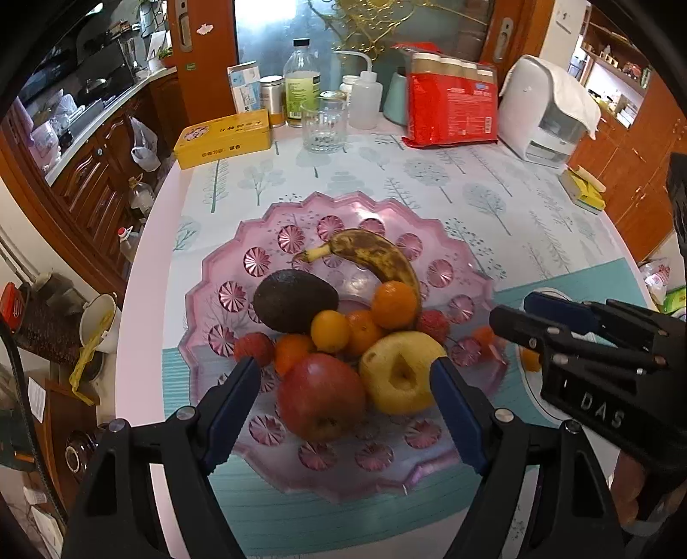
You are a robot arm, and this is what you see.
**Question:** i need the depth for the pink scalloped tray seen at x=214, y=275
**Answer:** The depth is 22.1 cm.

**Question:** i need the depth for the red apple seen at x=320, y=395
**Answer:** The depth is 16.2 cm.

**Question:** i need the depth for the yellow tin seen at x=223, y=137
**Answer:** The depth is 37.5 cm.

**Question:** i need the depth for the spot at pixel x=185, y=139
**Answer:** The depth is 36.8 cm.

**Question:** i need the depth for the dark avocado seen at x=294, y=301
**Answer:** The depth is 21.6 cm.

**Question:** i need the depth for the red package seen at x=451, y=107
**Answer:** The depth is 39.2 cm.

